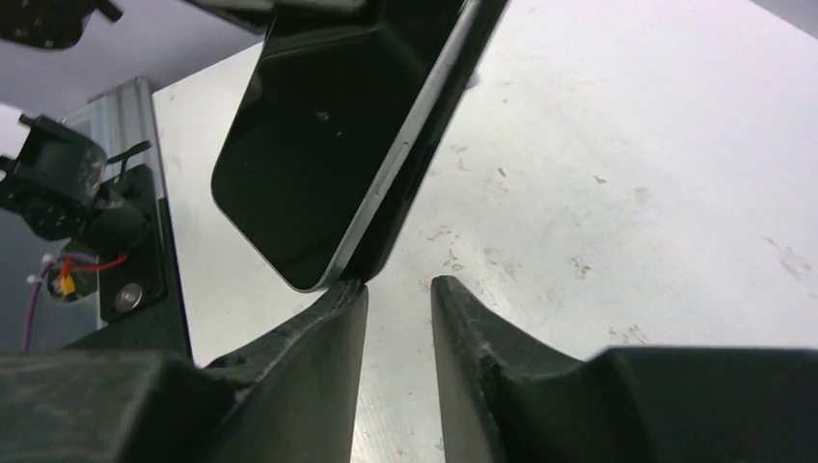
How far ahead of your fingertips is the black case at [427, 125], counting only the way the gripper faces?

Approx. 0.8 in.

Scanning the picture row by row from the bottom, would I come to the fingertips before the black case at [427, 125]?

Yes.

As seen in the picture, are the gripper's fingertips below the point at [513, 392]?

No.

